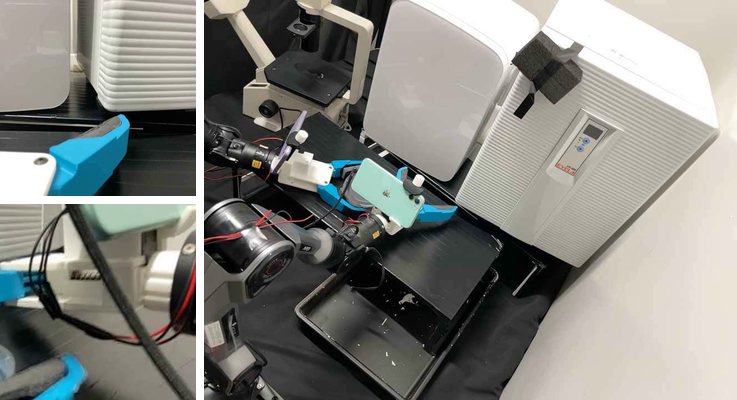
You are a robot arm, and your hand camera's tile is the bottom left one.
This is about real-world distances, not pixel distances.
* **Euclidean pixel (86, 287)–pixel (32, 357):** 7 centimeters
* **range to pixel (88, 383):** 23 centimeters
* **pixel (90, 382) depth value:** 23 centimeters
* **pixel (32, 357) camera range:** 26 centimeters
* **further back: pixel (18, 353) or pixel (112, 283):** pixel (18, 353)
